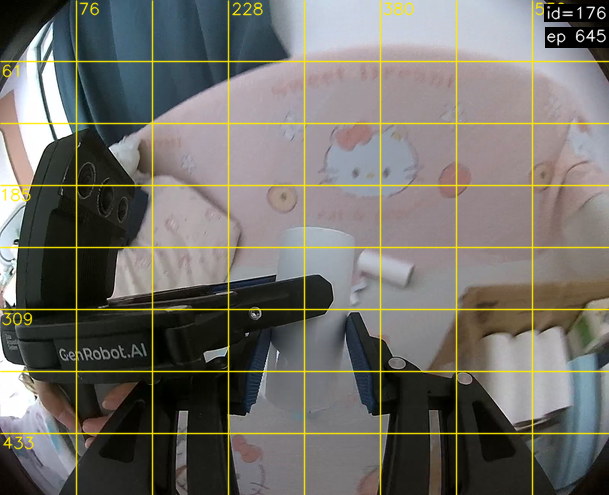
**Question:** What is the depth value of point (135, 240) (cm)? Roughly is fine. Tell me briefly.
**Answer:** Estimated at 45 centimeters.

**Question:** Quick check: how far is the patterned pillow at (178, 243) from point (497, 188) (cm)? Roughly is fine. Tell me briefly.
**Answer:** Best guess: 70 centimeters.

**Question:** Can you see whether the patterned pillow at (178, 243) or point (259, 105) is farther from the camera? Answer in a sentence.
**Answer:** I'd go with the patterned pillow at (178, 243).

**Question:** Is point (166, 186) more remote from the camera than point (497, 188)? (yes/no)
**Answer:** yes

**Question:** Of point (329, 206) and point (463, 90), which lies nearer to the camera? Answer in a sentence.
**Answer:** Point (463, 90) is closest.

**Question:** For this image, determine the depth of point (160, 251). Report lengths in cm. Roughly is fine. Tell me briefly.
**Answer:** Roughly 47 centimeters.

